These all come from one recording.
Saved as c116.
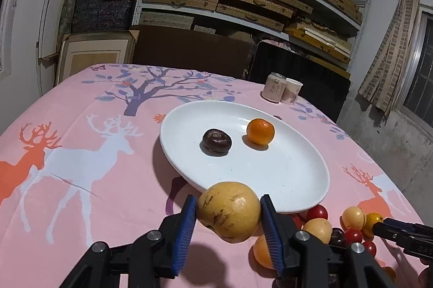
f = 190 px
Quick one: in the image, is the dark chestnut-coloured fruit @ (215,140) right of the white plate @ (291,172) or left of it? left
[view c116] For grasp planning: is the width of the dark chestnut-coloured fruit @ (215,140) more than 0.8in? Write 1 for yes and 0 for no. 1
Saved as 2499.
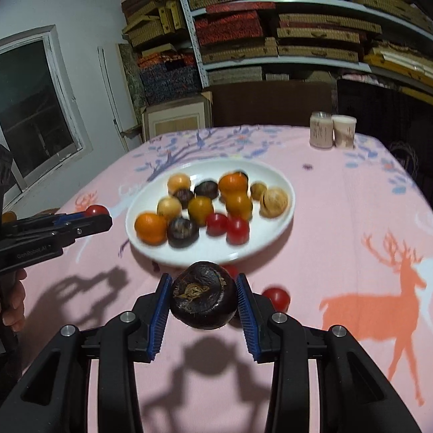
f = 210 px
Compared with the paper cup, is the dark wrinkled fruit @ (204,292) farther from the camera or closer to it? closer
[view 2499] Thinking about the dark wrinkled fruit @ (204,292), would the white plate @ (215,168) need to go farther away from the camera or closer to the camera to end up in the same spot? closer
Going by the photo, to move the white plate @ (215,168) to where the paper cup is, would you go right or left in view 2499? right
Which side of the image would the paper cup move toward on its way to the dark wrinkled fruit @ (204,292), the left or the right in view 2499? left
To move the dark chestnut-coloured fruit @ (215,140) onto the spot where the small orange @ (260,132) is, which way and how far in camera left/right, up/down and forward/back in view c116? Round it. right by 3in, then up by 1in, then forward by 1in
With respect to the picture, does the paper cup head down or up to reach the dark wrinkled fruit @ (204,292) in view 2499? down
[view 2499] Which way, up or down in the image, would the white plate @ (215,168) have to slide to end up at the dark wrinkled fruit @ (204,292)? down
